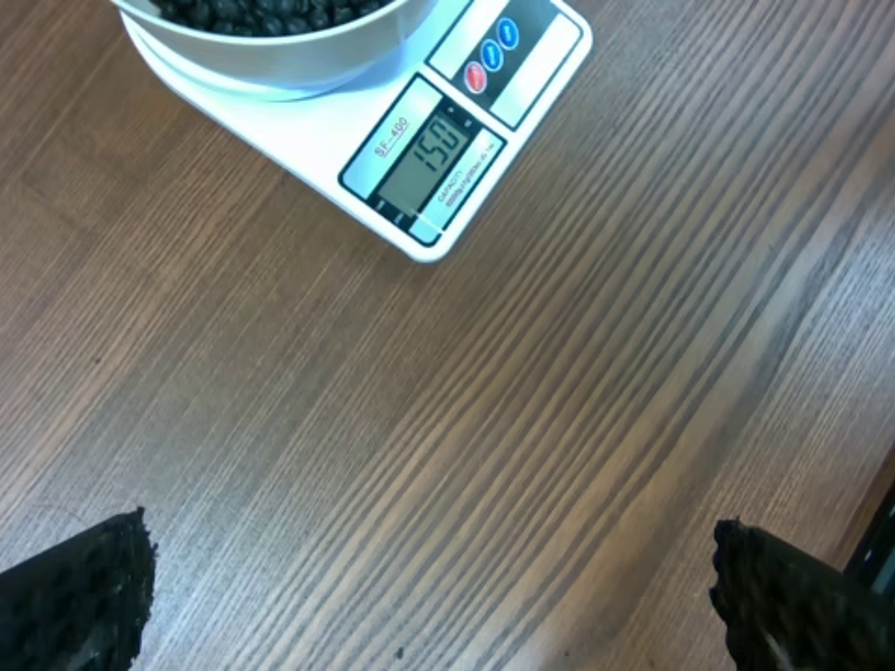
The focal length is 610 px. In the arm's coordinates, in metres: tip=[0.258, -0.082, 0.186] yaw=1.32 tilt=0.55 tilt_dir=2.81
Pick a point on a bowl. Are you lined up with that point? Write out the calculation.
Bowl: pixel (316, 58)
Spot straight below the gripper: (427, 446)
Error right in the picture ≈ -0.041 m
Error up in the picture ≈ 0.141 m
Picture right, in the arm's axes = (cos(yaw), sin(yaw)) = (cos(1.32), sin(1.32)) = (0.248, 0.969)
Picture up, in the arm's axes = (-sin(yaw), cos(yaw)) = (-0.969, 0.248)
Move = error right · picture right + error up · picture up = -0.041 · (0.248, 0.969) + 0.141 · (-0.969, 0.248) = (-0.147, -0.005) m
New position = tip + move = (0.258, -0.082) + (-0.147, -0.005) = (0.111, -0.087) m
Length of the move = √((-0.147)² + (-0.005)²) = 0.147 m
Lined up (within 0.02 m)? 0.147 ≥ 0.02, so no
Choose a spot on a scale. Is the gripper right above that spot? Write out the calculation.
Scale: pixel (401, 142)
Spot straight below the gripper: (427, 446)
Error right in the picture ≈ -0.014 m
Error up in the picture ≈ 0.143 m
Picture right, in the arm's axes = (cos(yaw), sin(yaw)) = (cos(1.32), sin(1.32)) = (0.248, 0.969)
Picture up, in the arm's axes = (-sin(yaw), cos(yaw)) = (-0.969, 0.248)
Move = error right · picture right + error up · picture up = -0.014 · (0.248, 0.969) + 0.143 · (-0.969, 0.248) = (-0.142, 0.022) m
New position = tip + move = (0.258, -0.082) + (-0.142, 0.022) = (0.116, -0.060) m
Length of the move = √((-0.142)² + 0.022²) = 0.144 m
Lined up (within 0.02 m)? 0.144 ≥ 0.02, so no
